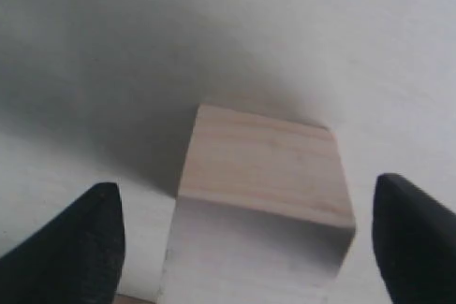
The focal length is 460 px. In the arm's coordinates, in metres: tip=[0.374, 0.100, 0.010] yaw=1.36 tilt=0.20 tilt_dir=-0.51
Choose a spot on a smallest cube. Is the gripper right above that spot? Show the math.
Smallest cube: at (265, 164)
Spot straight below the gripper: (246, 214)
Offset right in the image ≈ 0.004 m
Offset up in the image ≈ 0.014 m
Image right, in the arm's axes = (cos(yaw), sin(yaw)) = (cos(1.36), sin(1.36)) = (0.209, 0.978)
Image up, in the arm's axes = (-sin(yaw), cos(yaw)) = (-0.978, 0.209)
Move = offset right × image right + offset up × image up = 0.004 × (0.209, 0.978) + 0.014 × (-0.978, 0.209) = (-0.013, 0.007) m
New position = tip + move = (0.374, 0.100) + (-0.013, 0.007) = (0.361, 0.107) m
Length of the move = √((-0.013)² + 0.007²) = 0.015 m
Lined up (within 0.02 m)? 0.015 < 0.02, so yes
